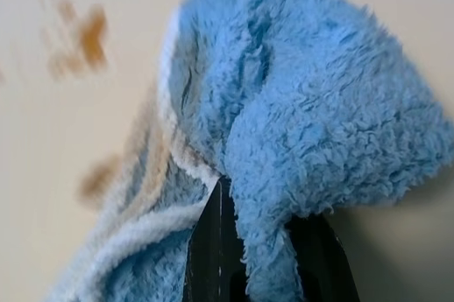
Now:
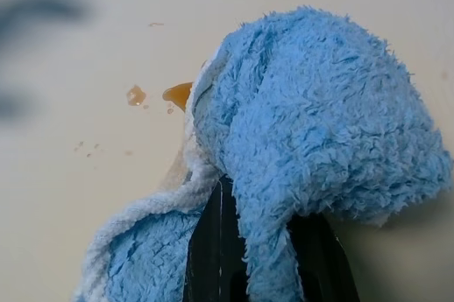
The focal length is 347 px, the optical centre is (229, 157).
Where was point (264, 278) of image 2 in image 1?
moved
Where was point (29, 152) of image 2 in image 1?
out of view
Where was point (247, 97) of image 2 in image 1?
moved
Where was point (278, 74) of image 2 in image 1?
moved
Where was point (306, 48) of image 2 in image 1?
moved
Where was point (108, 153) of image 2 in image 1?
out of view
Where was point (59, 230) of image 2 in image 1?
out of view
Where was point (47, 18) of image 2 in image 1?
out of view
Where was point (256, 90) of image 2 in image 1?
moved
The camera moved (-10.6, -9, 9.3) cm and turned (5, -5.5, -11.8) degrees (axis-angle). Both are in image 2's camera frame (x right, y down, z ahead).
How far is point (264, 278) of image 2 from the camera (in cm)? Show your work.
In image 1: it moved, so can't triangulate
Estimated depth ≈ 7.5 cm
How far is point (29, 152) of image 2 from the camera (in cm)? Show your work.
In image 1: out of view, so can't triangulate
Estimated depth ≈ 19.0 cm
